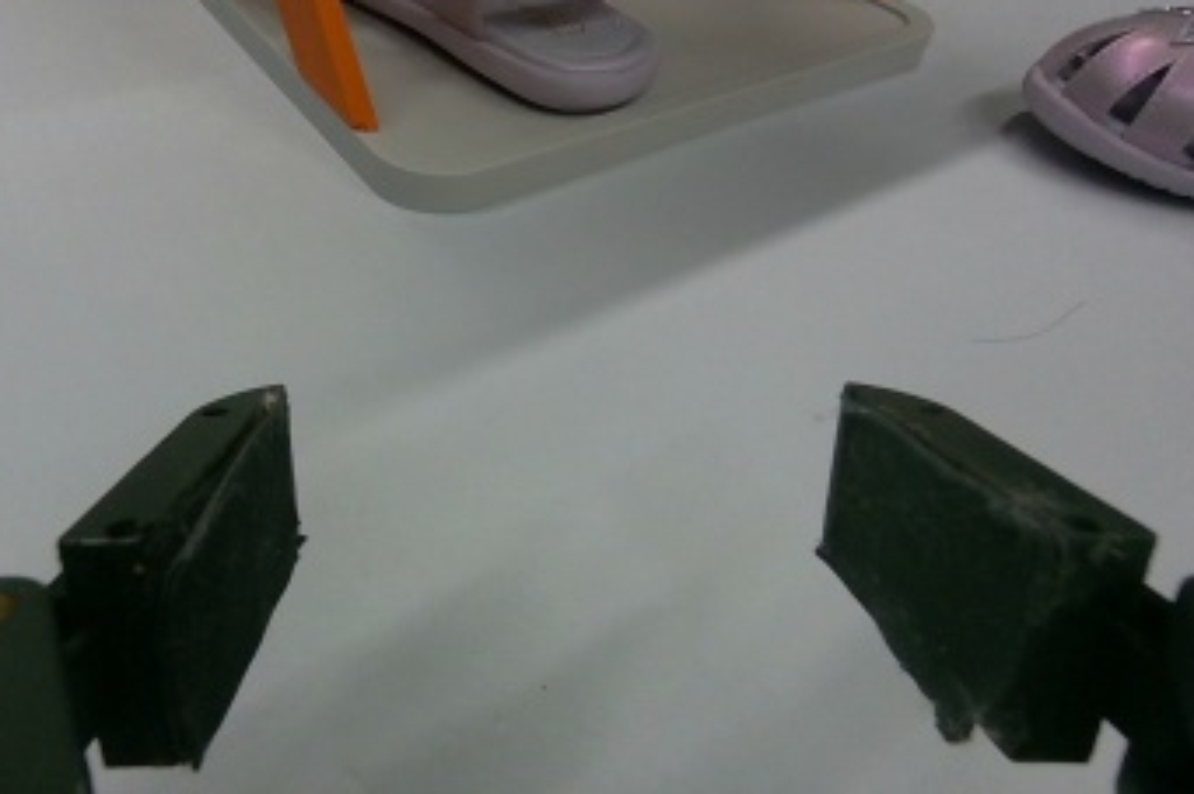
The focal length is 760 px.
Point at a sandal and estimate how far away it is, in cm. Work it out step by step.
Position in the image: (1136, 89)
Endpoints: (1134, 15), (1134, 176)
Apparent size = 176 - 15 = 161 px
Physical size ≈ 5.2 cm
Depth = focal length * physical size / apparent size = 760 * 5.2 / 161 = 24.5 cm
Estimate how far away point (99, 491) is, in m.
0.140
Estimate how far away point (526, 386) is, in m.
0.167
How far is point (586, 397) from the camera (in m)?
0.166
